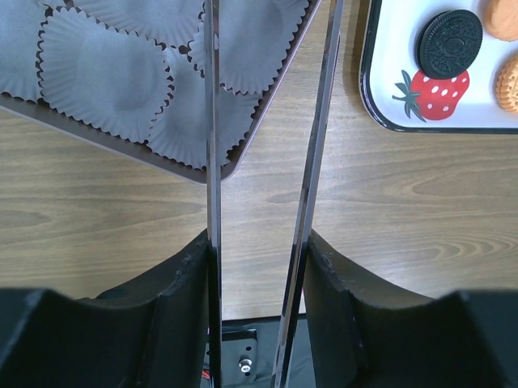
Question: To reach the tray near column 396, row 20, which way would the orange cookie near column 500, row 18 need to slide across the image, right or left?
A. left
B. right
Answer: A. left

Question: Assuming the camera doesn't move, which way should the black cookie near column 448, row 44 be pushed sideways so it sits in the horizontal centre of the image?
A. right
B. left
Answer: B. left

